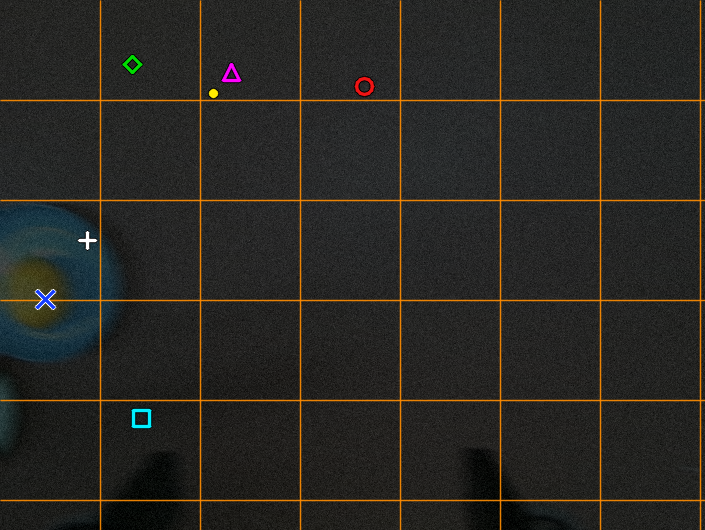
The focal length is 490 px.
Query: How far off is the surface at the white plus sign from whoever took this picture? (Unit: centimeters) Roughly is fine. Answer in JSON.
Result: {"estimate_cm": 60}
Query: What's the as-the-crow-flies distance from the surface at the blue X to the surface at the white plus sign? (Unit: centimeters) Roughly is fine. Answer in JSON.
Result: {"estimate_cm": 8}
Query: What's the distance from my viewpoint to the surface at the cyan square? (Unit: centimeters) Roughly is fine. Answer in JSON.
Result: {"estimate_cm": 64}
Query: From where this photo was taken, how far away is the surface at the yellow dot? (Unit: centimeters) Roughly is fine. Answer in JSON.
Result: {"estimate_cm": 60}
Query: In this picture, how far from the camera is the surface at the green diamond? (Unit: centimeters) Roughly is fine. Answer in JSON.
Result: {"estimate_cm": 60}
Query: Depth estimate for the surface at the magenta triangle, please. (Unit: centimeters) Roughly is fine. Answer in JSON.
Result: {"estimate_cm": 60}
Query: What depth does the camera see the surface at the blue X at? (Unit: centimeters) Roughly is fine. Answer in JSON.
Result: {"estimate_cm": 57}
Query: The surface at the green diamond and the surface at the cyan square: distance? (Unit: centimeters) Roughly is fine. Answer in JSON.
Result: {"estimate_cm": 45}
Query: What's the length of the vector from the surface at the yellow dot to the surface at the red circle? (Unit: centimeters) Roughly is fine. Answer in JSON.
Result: {"estimate_cm": 19}
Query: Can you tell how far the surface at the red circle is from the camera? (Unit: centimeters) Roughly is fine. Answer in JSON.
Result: {"estimate_cm": 61}
